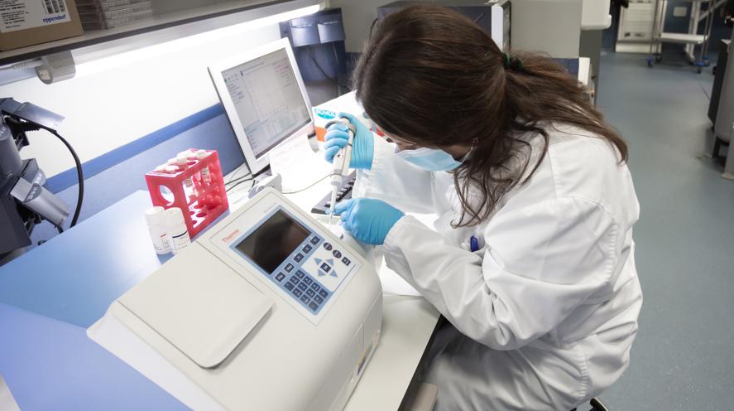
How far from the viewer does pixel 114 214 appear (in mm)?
1100

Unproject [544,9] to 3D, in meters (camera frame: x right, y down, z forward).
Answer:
(0.80, -0.88, 2.34)

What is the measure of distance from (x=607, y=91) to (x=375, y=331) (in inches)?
189

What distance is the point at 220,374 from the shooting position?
2.34 feet

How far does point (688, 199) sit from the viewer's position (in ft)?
9.66

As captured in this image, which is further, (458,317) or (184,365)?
(458,317)

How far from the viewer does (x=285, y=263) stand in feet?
3.01

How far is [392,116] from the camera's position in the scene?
100 cm

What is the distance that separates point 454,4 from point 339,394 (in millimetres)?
1797

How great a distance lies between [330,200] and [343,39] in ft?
3.46

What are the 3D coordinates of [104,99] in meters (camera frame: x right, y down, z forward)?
(-0.68, -0.28, 1.47)

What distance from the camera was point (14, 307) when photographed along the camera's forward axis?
83 cm

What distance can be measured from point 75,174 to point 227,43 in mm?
807

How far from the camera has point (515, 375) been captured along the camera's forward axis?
1.12m

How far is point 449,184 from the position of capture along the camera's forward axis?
1.38 metres

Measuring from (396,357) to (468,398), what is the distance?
251 millimetres

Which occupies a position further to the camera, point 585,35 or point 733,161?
point 585,35

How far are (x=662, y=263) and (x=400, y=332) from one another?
1.90 m

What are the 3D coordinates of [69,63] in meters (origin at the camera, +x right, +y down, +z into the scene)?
(-0.55, -0.26, 1.05)

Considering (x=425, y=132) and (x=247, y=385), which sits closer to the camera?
(x=247, y=385)

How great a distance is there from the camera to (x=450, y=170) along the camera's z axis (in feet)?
3.95

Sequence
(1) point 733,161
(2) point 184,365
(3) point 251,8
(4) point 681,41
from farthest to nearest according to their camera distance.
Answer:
(4) point 681,41 → (1) point 733,161 → (3) point 251,8 → (2) point 184,365

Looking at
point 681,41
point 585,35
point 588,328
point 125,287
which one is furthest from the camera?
point 681,41
